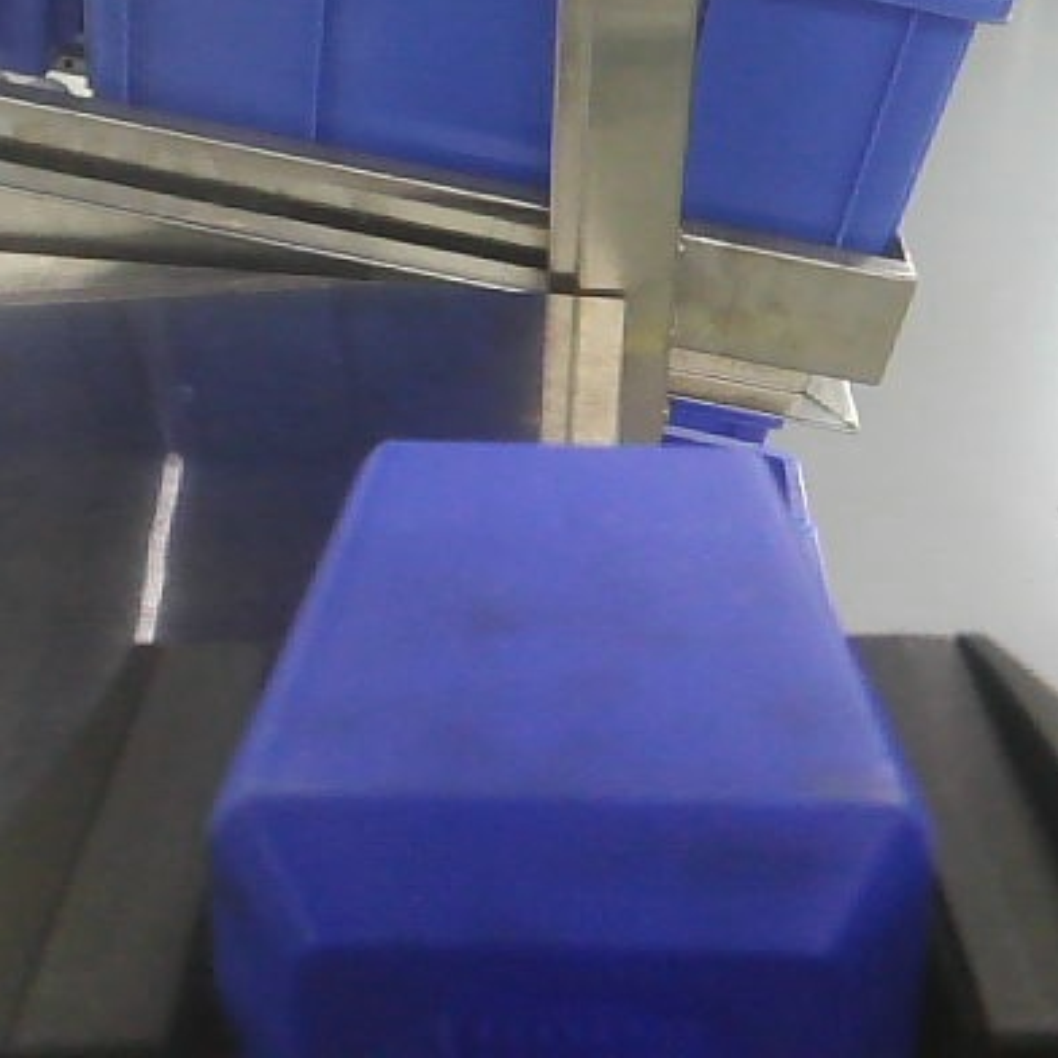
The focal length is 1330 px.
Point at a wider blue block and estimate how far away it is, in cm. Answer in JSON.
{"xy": [568, 794], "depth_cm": 7.3}
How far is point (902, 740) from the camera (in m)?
0.09
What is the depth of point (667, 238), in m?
0.64
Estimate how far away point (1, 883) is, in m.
0.08
